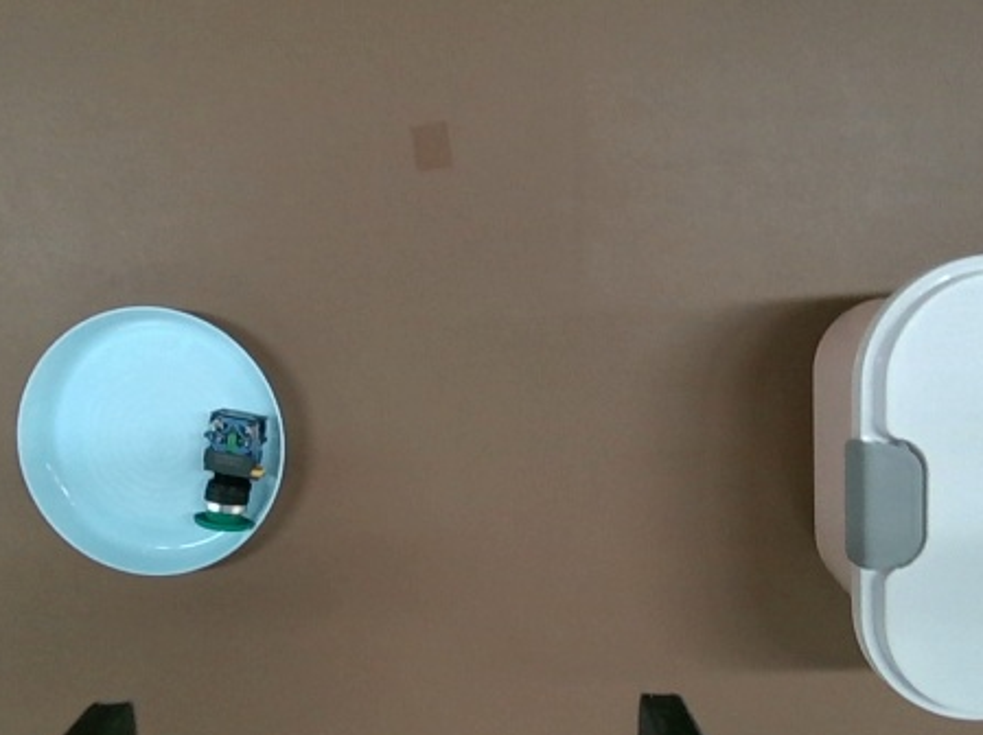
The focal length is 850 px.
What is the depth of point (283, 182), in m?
0.563
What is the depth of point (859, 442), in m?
0.418
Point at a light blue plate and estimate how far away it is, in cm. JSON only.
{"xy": [121, 394], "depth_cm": 58.2}
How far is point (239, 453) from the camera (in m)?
0.556
